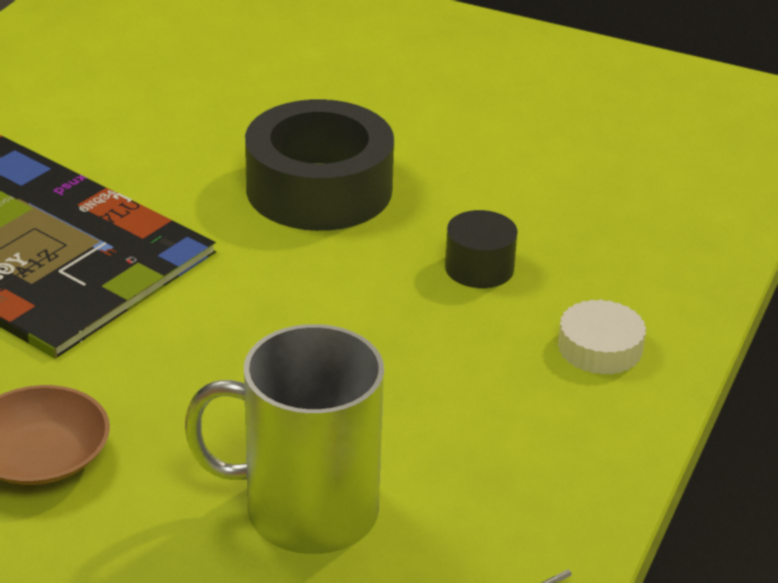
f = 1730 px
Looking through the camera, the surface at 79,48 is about 153 cm away.
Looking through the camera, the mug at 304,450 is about 99 cm away.
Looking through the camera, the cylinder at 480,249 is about 124 cm away.
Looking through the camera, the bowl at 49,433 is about 111 cm away.
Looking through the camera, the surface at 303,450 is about 99 cm away.
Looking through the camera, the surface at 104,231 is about 129 cm away.
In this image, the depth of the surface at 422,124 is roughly 144 cm.
